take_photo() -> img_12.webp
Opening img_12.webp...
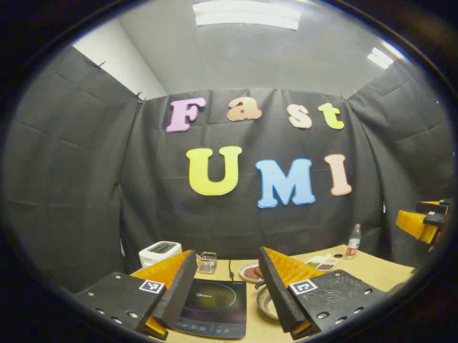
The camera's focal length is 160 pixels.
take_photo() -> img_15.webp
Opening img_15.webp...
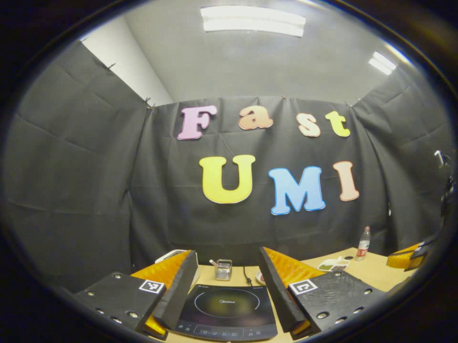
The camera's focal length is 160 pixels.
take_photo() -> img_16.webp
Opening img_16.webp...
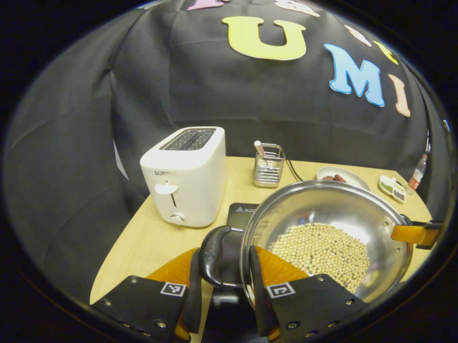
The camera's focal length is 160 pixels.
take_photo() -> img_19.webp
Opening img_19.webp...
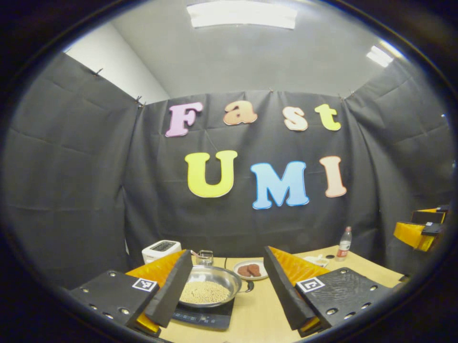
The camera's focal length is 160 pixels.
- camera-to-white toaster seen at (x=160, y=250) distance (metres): 0.565
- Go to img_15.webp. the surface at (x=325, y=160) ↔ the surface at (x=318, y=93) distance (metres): 1.983
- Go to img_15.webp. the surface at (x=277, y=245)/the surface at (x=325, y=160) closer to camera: surface at (x=277, y=245)
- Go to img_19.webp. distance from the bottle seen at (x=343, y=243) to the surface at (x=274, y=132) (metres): 0.938
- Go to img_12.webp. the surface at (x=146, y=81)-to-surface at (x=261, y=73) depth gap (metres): 0.248
